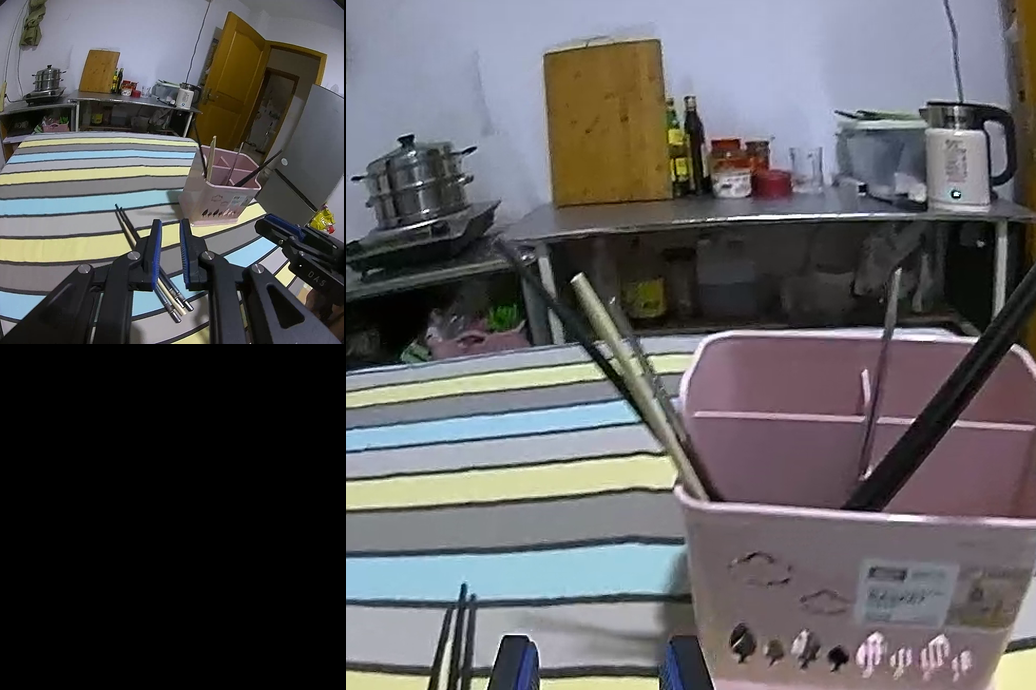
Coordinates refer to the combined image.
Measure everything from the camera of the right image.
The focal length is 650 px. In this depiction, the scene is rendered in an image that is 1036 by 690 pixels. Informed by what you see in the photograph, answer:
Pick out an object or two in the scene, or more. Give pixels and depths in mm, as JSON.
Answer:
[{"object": "pink divided utensil holder", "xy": [873, 600], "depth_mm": 225}]

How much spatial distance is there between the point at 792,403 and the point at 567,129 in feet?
4.85

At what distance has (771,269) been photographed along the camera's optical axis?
167.6cm

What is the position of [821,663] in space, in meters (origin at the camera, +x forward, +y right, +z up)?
(0.242, 0.058, -0.127)

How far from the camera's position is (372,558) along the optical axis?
0.37m

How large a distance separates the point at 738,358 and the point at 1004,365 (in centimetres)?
12.2

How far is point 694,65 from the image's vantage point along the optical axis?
1.59 metres

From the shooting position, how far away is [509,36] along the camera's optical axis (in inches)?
61.26

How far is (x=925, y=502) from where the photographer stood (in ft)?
0.82

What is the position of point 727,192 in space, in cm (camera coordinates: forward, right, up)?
(154.6, 9.3, 37.0)

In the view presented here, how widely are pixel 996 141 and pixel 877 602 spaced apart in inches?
51.99

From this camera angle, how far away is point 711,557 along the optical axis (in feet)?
0.77

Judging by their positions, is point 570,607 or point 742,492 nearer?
point 742,492

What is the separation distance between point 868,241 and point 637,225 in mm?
603

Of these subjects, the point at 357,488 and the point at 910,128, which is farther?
the point at 910,128

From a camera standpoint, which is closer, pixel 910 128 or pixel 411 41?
pixel 910 128

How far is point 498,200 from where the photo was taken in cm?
160.7

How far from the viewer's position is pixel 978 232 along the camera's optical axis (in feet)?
5.11
